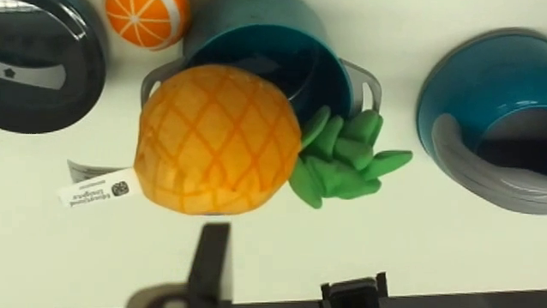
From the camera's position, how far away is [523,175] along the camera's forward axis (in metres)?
0.394

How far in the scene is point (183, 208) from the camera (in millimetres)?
333

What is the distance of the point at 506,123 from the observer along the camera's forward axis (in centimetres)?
44.6

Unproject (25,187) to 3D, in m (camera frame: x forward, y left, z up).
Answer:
(0.500, 0.197, -0.027)

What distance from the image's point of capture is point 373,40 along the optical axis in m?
0.458

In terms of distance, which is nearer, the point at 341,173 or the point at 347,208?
the point at 341,173

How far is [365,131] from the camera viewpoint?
0.381 meters

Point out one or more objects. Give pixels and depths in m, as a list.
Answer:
- blue pot [266, 12]: 0.376 m

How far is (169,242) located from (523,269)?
1.121 feet

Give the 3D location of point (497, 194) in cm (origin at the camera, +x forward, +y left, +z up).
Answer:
(40.1, -14.3, -2.6)

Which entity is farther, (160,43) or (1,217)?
(1,217)

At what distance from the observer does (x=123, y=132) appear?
0.480 meters

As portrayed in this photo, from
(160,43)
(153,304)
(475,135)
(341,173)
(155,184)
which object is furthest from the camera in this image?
(475,135)

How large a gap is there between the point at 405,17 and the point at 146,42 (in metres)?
0.183

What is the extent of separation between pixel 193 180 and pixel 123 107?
171 millimetres

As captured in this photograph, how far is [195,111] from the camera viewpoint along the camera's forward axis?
1.054 ft

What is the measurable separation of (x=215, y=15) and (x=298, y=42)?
0.080 m

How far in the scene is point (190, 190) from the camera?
1.056 ft
